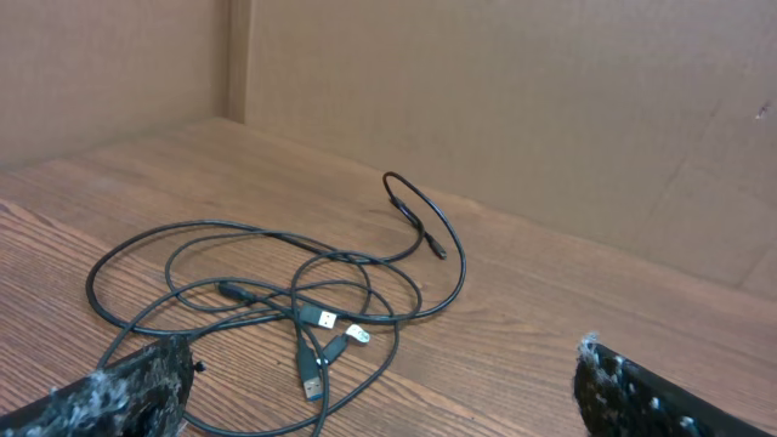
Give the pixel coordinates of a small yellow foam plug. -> not in this picture
